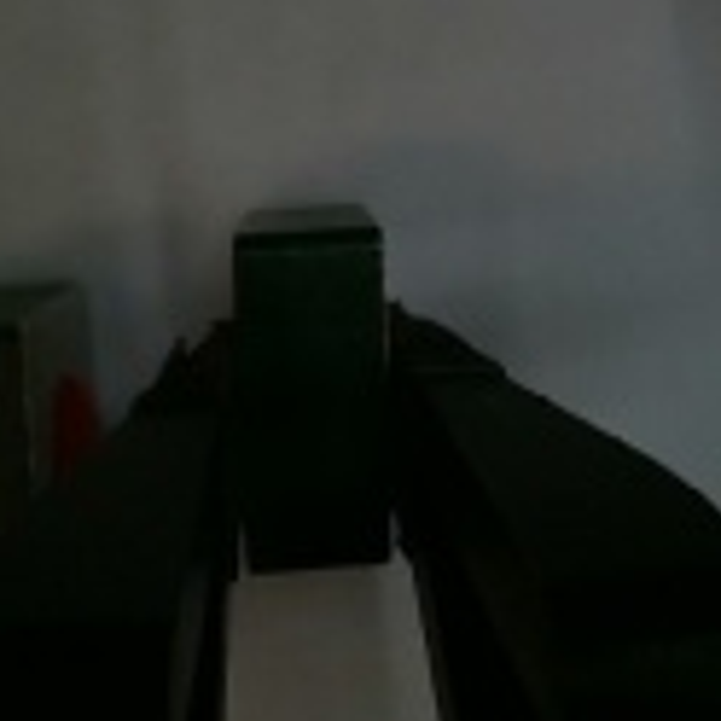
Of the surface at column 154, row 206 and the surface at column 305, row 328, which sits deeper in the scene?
The surface at column 154, row 206 sits farther back.
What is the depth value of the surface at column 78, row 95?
It's roughly 15.6 centimeters from the lens.
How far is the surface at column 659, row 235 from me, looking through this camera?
16.7 centimeters, roughly.
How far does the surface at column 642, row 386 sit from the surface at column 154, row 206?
Straight line: 9.1 centimeters.
